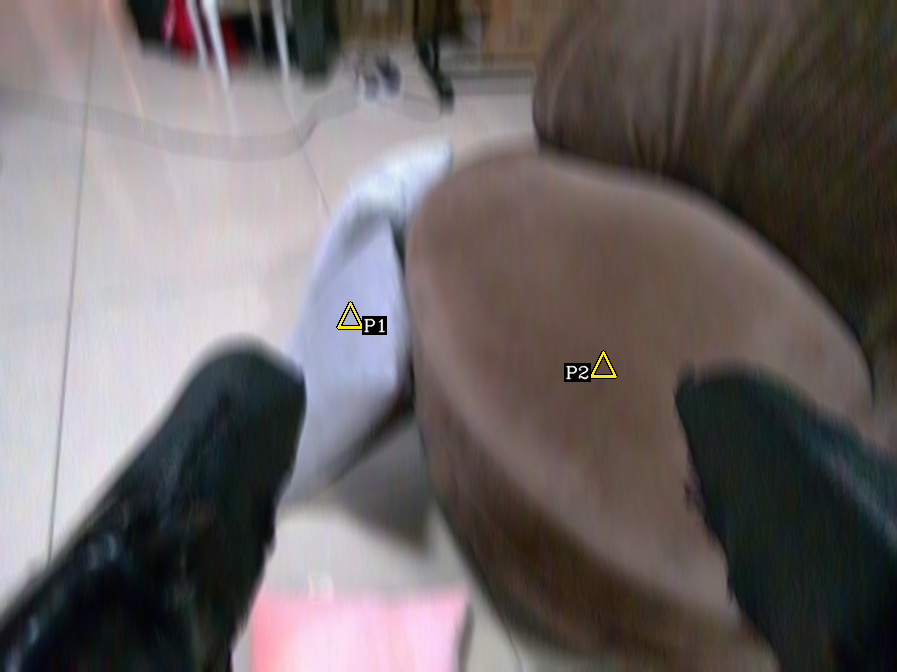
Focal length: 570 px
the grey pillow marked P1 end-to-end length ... 323 mm
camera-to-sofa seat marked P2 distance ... 580 mm
